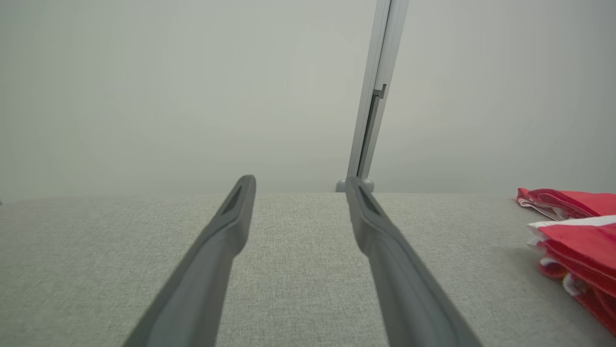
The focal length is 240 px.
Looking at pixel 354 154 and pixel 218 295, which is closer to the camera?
pixel 218 295

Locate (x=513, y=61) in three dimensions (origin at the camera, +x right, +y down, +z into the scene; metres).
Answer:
(0.524, -0.268, 0.576)

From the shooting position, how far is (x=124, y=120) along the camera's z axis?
1.787 feet

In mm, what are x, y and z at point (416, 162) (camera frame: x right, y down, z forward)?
(315, -13, 680)

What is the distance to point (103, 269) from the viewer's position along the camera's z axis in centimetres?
20.6

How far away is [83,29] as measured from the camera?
18.02 inches

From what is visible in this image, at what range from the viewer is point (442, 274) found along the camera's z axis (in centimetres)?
22.4

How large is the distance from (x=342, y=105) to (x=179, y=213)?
435mm

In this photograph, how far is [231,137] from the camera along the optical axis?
23.20 inches

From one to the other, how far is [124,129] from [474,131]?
914mm

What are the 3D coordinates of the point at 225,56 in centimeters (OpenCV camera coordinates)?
(-17.8, -24.0, 51.0)

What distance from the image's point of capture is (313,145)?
62.1cm

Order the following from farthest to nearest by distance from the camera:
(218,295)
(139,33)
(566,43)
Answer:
(566,43) → (139,33) → (218,295)

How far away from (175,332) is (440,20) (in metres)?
0.682

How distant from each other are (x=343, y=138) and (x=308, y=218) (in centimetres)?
36.3

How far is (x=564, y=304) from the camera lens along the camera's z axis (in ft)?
0.650

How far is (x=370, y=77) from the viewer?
0.563m

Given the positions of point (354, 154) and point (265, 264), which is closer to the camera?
point (265, 264)

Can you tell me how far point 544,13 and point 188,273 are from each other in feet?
2.829

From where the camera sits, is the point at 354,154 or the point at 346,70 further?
the point at 354,154

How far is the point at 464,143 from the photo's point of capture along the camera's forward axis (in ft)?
2.194

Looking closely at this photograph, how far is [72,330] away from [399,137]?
0.670m

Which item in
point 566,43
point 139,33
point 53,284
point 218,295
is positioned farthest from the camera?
point 566,43
